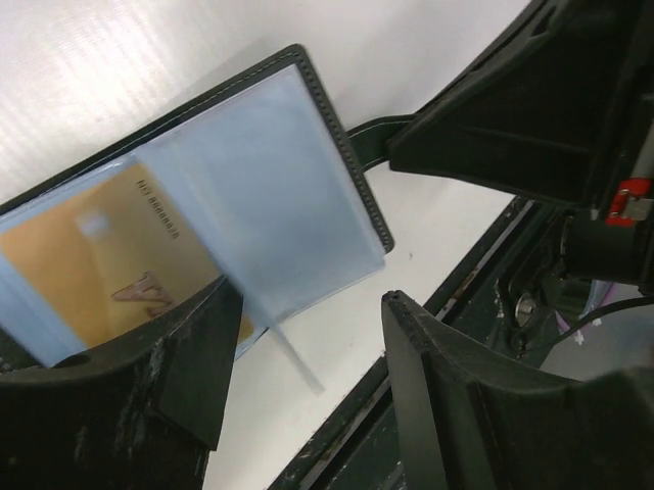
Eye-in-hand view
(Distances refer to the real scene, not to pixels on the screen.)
* **the spot at pixel <276, 130> to the spot at pixel <323, 397> dist:** 6 inches
* **the spot at pixel <304, 199> camera distance:** 6 inches
* **depth order the spot at pixel <85, 32> vs the spot at pixel <323, 397> - farther:** the spot at pixel <323, 397>
* **the spot at pixel <636, 330> range from camera:** 21 inches
* **the spot at pixel <375, 230> observed depth:** 7 inches
